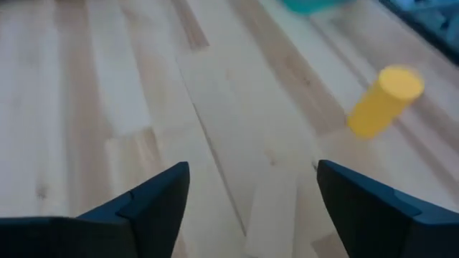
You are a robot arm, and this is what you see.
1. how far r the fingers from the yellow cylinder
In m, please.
0.122 m
